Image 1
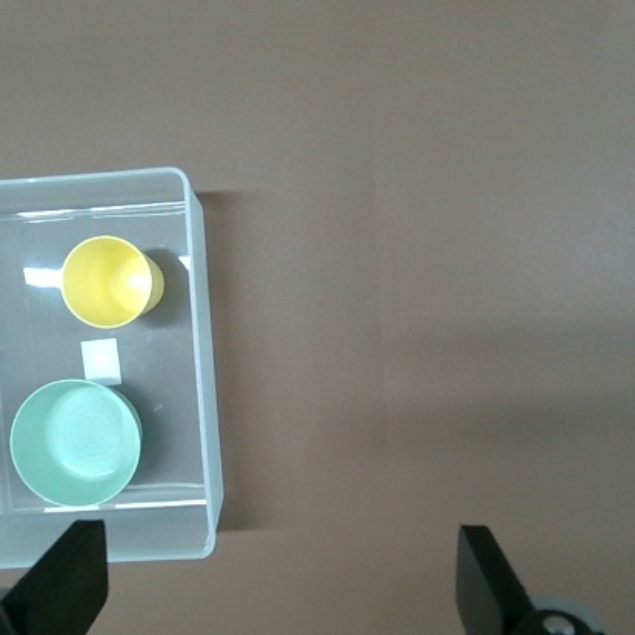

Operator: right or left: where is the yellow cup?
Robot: Left.
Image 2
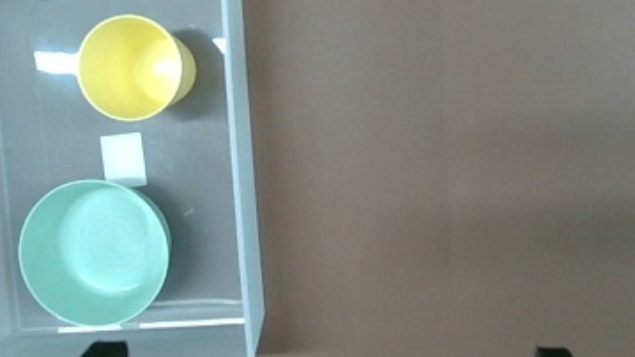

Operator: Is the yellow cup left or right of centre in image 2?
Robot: Left.
